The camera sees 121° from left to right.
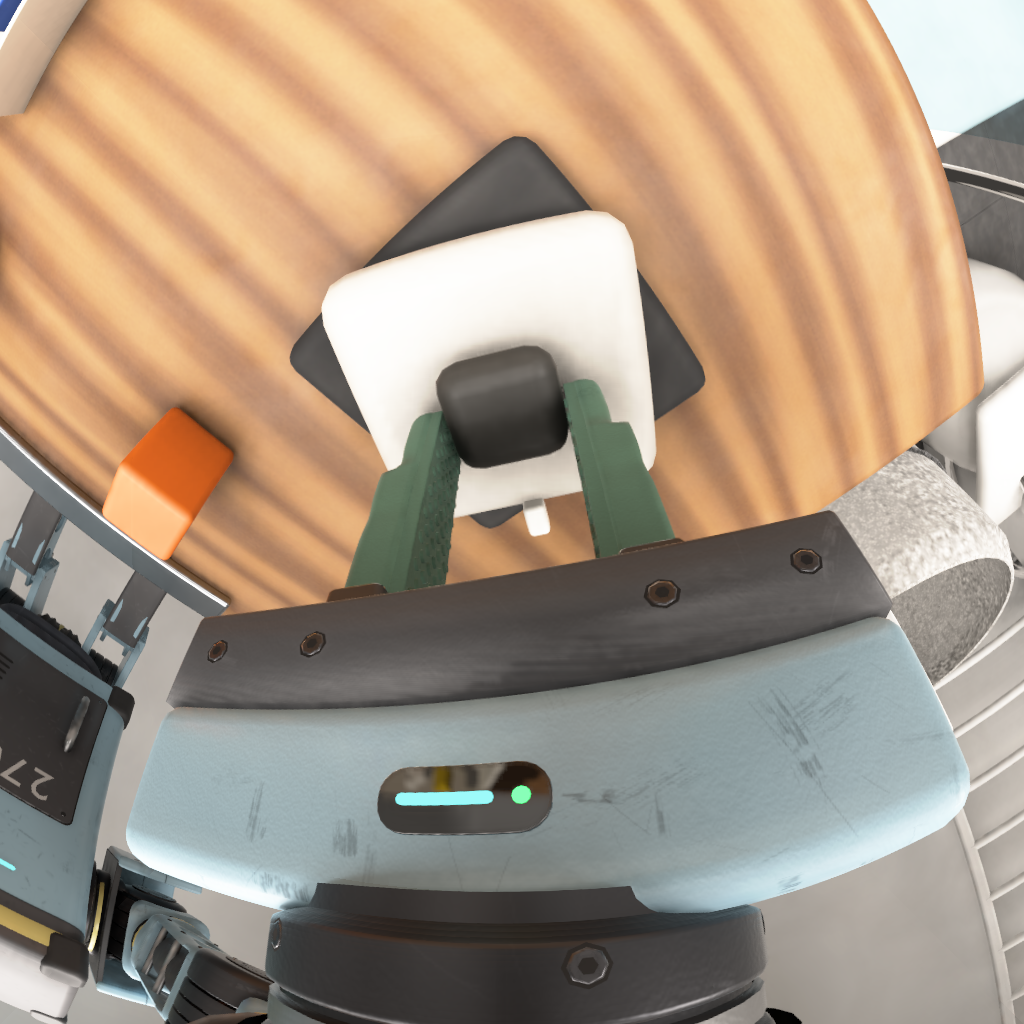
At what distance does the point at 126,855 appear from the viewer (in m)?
0.320

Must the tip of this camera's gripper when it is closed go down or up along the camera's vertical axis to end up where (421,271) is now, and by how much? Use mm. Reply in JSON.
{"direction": "up", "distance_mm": 40}

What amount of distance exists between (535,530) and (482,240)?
0.103 m

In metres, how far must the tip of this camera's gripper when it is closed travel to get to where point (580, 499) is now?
0.088

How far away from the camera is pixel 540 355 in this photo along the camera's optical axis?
0.421 ft

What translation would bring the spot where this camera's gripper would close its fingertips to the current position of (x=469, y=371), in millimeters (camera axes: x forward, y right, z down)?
(-20, -11, -11)

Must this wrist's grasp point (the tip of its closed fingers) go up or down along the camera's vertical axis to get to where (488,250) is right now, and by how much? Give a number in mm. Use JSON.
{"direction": "up", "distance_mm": 45}

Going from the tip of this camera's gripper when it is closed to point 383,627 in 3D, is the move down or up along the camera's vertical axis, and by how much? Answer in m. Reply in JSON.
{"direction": "down", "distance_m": 0.044}

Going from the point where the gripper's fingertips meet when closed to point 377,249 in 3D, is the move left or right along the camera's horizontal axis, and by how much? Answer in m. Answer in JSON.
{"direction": "left", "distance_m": 0.047}

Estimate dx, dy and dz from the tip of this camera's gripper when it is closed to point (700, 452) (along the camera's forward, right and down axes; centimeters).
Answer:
(6.3, 8.8, 0.0)

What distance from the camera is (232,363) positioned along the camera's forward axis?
0.570 ft

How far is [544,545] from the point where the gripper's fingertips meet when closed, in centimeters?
10.8

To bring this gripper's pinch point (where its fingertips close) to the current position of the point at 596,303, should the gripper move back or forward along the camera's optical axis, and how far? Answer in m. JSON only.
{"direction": "back", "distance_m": 0.020}

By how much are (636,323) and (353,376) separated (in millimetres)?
89

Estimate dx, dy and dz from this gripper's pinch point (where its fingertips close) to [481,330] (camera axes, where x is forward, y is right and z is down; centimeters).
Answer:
(-1.6, -0.8, -2.5)

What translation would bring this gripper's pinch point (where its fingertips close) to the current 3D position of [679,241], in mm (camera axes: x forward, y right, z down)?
(1, 62, -71)

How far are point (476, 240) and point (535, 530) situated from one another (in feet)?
0.340

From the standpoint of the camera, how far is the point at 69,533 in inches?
35.21

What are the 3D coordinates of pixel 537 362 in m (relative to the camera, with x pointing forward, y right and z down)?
(0.128, 0.007, -0.041)

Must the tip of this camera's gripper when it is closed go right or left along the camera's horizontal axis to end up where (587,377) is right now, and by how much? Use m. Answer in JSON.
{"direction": "right", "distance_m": 0.024}
